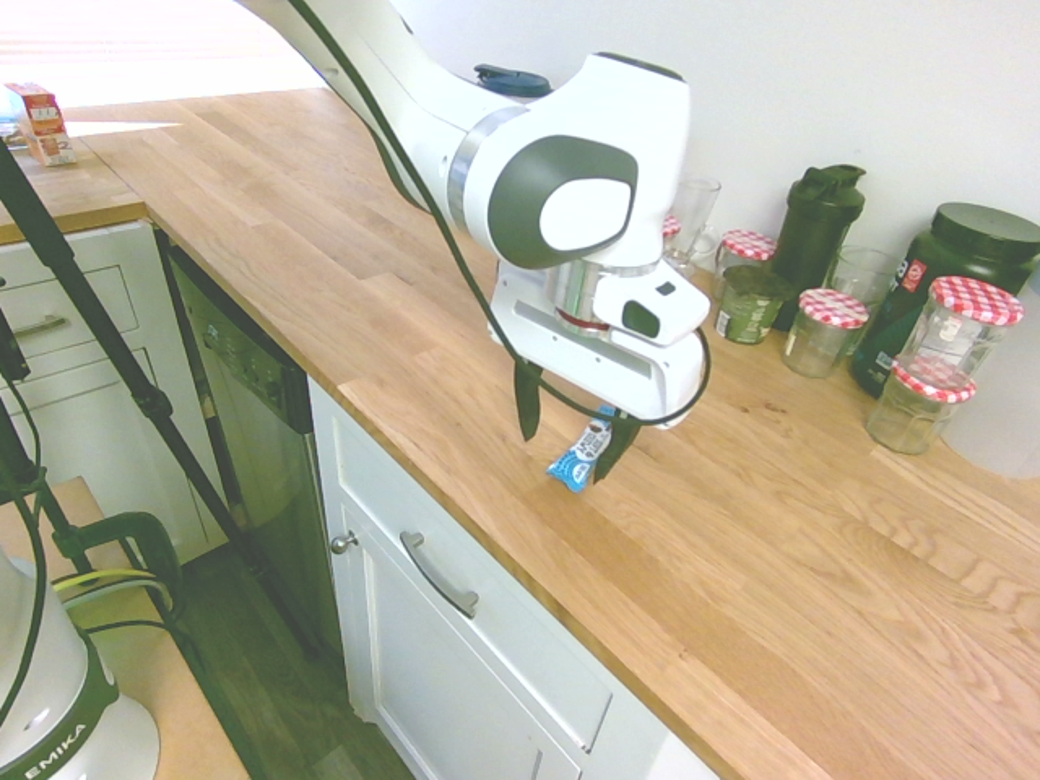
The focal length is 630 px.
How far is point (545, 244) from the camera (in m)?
0.386
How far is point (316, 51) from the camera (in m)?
0.364
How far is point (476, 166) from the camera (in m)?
0.381
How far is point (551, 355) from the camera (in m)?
0.554
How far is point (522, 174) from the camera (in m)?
0.364
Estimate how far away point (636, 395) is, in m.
0.512
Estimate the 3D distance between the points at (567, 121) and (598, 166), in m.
0.034
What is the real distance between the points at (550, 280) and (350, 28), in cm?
21.8
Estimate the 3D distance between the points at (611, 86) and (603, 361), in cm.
20.8
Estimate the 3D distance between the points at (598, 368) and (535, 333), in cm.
6.8
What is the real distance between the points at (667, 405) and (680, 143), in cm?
19.0
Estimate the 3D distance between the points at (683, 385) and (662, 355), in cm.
3.1
